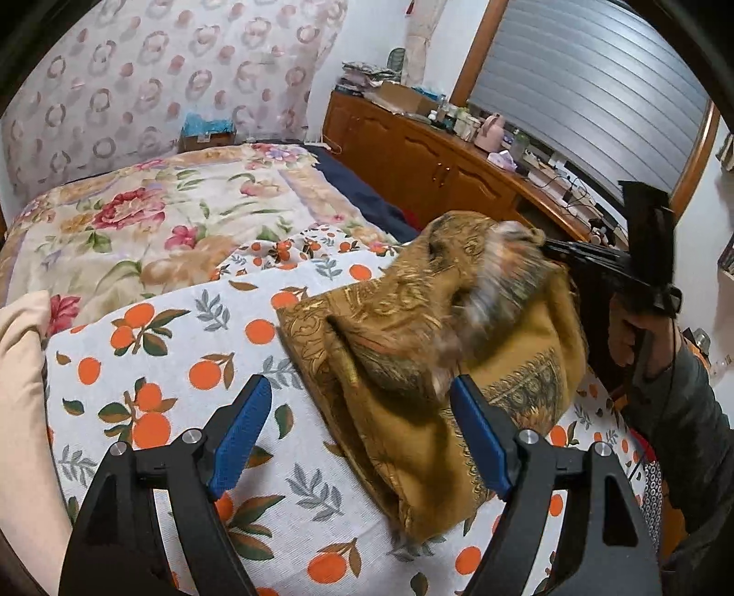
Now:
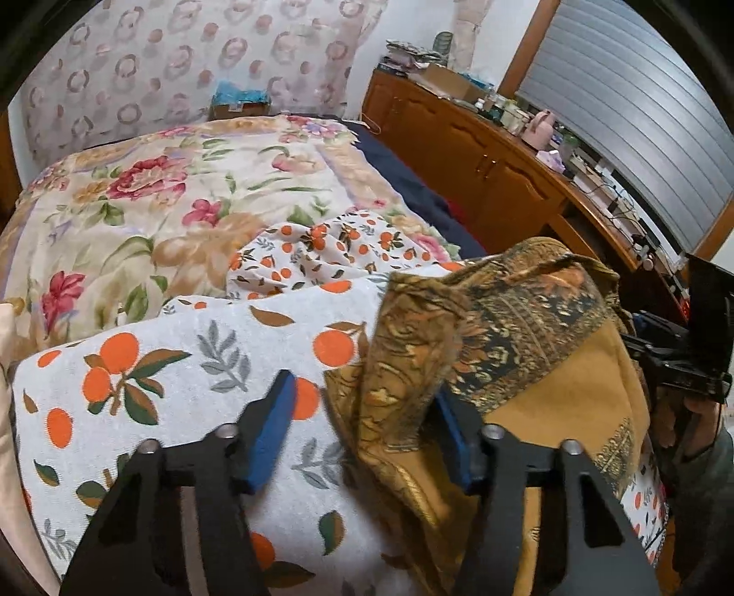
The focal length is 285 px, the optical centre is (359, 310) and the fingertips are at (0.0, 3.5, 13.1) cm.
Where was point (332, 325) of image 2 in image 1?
[284, 289]
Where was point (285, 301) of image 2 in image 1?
[252, 277]
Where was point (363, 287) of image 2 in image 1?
[306, 265]
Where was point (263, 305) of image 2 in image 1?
[237, 279]
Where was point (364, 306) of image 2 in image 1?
[305, 276]
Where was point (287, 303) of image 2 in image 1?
[254, 277]
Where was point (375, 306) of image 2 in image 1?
[315, 277]
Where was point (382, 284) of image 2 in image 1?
[319, 264]
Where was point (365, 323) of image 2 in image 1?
[307, 287]
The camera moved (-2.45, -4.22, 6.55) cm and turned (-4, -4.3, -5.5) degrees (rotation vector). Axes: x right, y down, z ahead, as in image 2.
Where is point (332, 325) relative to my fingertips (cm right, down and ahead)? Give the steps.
In image 1: (284, 289)
Lens distortion: small
Without the rotation = (284, 289) rotated by (4, 4.3, 5.5) degrees = (309, 263)
Parallax in y = 263 - 325 = -62 px
Pixels from centre = 263 - 310 = -47 px
Depth = (focal length × move down - pixels from centre × move ahead) / parallax = (285 × (-4.22) - (-47) × 6.55) / (-62) = (-1202.7 - (-307.85)) / (-62) = -894.85 / (-62) = 14.4 cm
Right of the camera = (x - centre x) × depth / focal length = (332 - 359) × 14.4 / 285 = -1.4 cm
Down from the camera = (y - centre y) × depth / focal length = (325 - 310) × 14.4 / 285 = 0.8 cm
From the fingertips = (right, down, depth) - fingertips = (-1.4, 0.8, 14.4) - (0.0, 3.5, 13.1) = (-1.4, -2.7, 1.3) cm
Is that point where the fingertips would close? no
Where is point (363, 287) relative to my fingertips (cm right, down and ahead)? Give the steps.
In image 1: (306, 265)
Lens distortion: small
Without the rotation = (306, 265) rotated by (4, 4.3, 5.5) degrees = (333, 241)
Parallax in y = 241 - 287 = -46 px
Pixels from centre = 241 - 310 = -69 px
Depth = (focal length × move down - pixels from centre × move ahead) / parallax = (285 × (-4.22) - (-69) × 6.55) / (-46) = (-1202.7 - (-451.95)) / (-46) = -750.75 / (-46) = 16.3 cm
Right of the camera = (x - centre x) × depth / focal length = (363 - 359) × 16.3 / 285 = 0.2 cm
Down from the camera = (y - centre y) × depth / focal length = (287 - 310) × 16.3 / 285 = -1.3 cm
From the fingertips = (right, down, depth) - fingertips = (0.2, -1.3, 16.3) - (0.0, 3.5, 13.1) = (0.2, -4.8, 3.2) cm
Is that point where the fingertips would close? no
